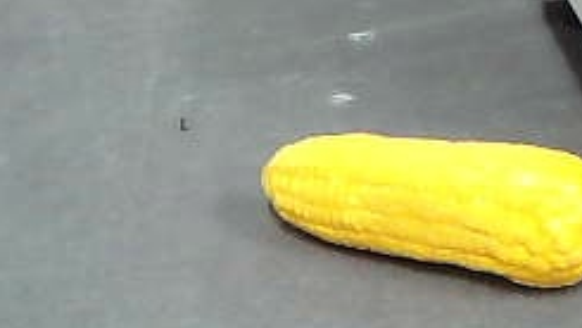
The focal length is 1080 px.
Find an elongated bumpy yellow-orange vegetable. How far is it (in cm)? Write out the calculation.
Pixel: (528, 215)
Edge pixels: (430, 260), (453, 141)
Apparent span = √((453 − 430)² + (260 − 141)²) = 121 px
Real span ≈ 4.2 cm
Depth = focal length × real span ÷ apparent span = 1080 × 4.2 ÷ 121 = 37.5 cm
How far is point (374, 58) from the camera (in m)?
0.548
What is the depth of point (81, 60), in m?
0.577
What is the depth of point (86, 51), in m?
0.587
